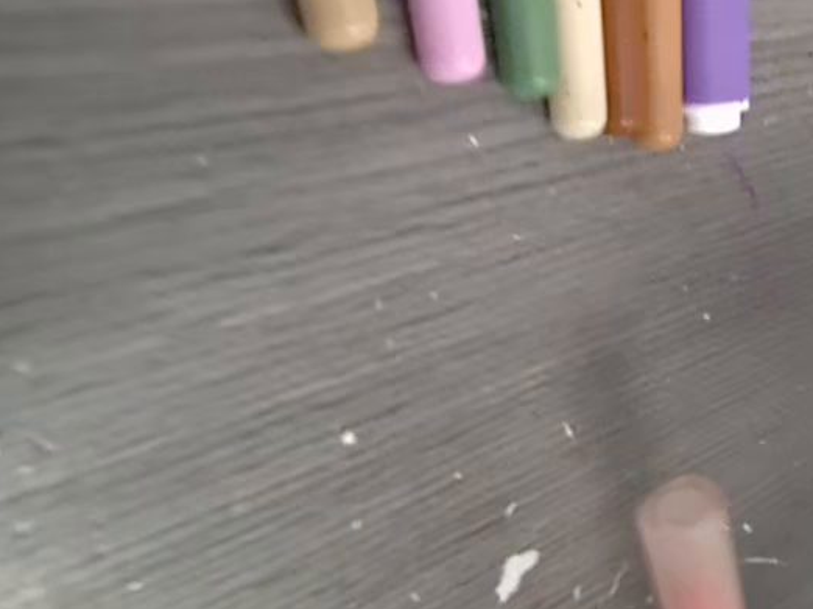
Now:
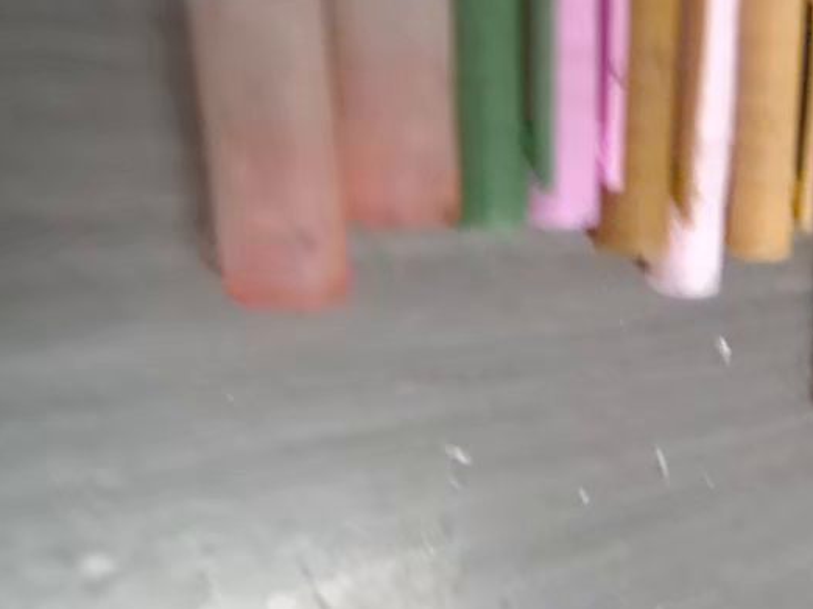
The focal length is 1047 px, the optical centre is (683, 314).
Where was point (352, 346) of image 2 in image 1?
out of view
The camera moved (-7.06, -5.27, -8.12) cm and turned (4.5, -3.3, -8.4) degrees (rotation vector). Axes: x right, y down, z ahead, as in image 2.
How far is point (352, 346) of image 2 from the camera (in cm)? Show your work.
In image 1: out of view, so can't triangulate
Estimated depth ≈ 15.2 cm
